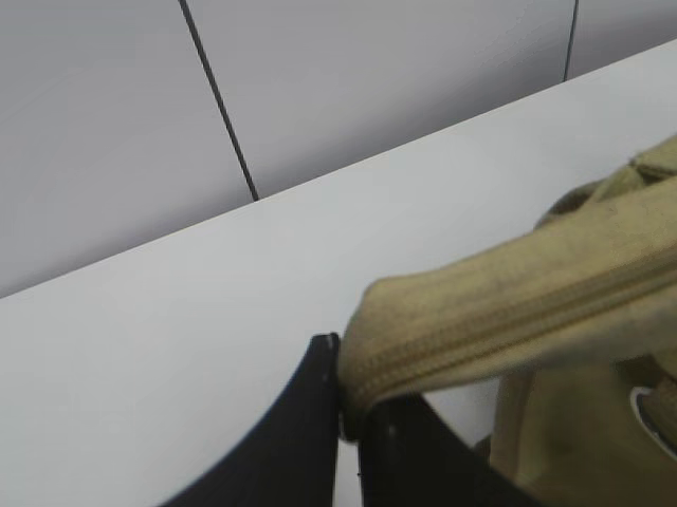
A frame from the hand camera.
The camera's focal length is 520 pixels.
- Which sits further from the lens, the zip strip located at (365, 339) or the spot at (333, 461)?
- the zip strip located at (365, 339)
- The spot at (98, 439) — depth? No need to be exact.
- It's about 34 cm away.
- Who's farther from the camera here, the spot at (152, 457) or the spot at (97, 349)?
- It's the spot at (97, 349).
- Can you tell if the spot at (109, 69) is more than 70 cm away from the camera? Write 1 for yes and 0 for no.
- 0
